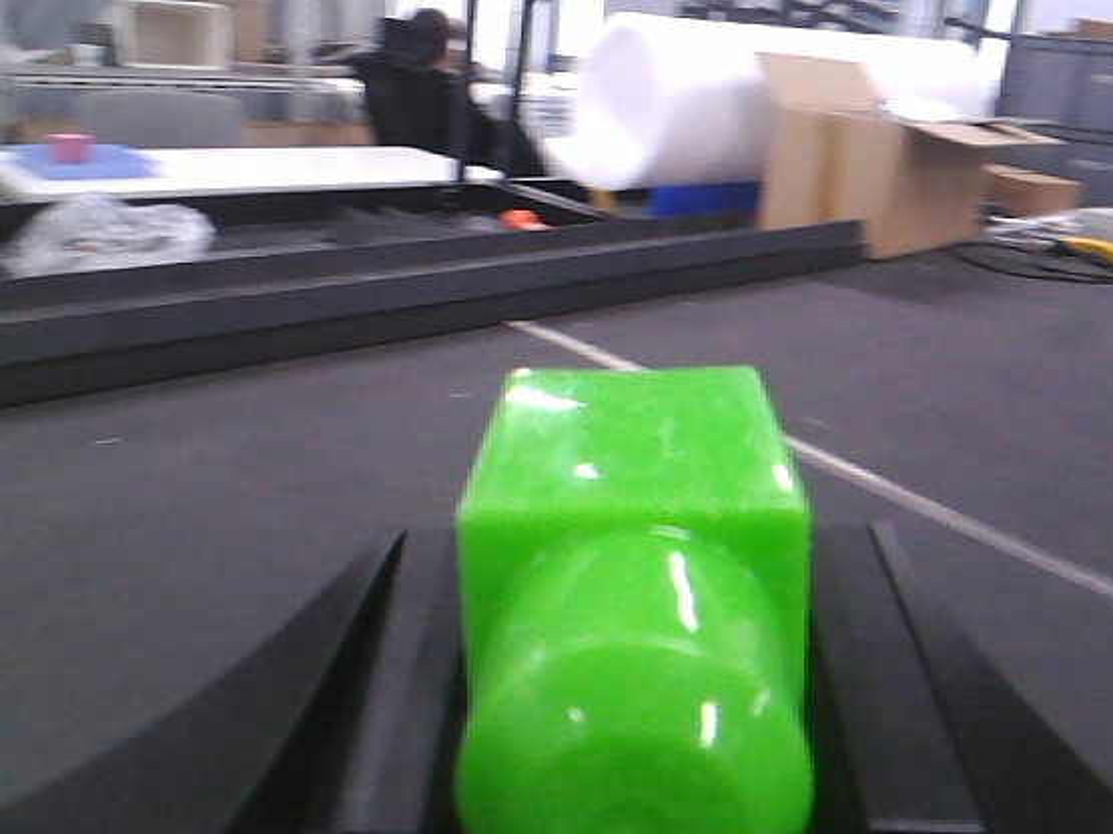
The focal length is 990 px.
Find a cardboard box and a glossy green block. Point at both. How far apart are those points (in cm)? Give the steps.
Cardboard box: at (845, 161), depth ≈ 179.8 cm
Glossy green block: at (634, 518), depth ≈ 10.4 cm
Gap across the image ≈ 50.1 cm
Depth gap = 179.8 - 10.4 = 169.4 cm
Total distance = √(gap across the image² + depth gap²) = √(50.1² + 169.4²) = 176.7 cm
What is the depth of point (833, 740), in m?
0.092
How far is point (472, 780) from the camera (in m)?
0.091
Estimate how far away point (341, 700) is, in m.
0.098
